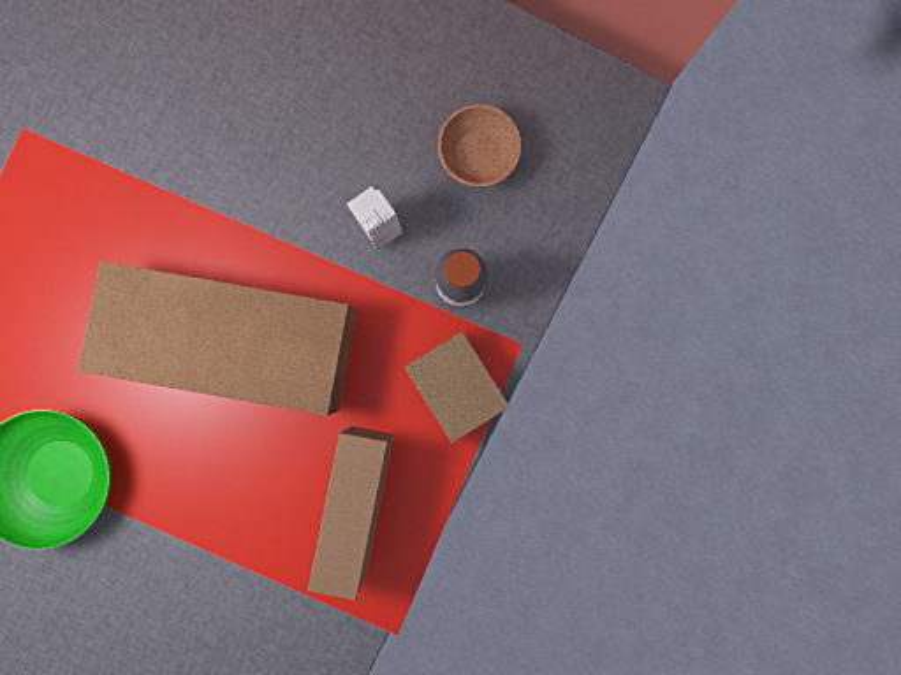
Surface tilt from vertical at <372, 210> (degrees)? Approximately 90 deg.
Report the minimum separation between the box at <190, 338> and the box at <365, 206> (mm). Approximately 66mm.
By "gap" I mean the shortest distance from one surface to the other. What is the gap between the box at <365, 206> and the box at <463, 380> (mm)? Approximately 118mm.
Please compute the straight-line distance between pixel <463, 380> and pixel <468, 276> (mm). Approximately 111mm.
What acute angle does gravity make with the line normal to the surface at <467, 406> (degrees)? Approximately 0 deg.
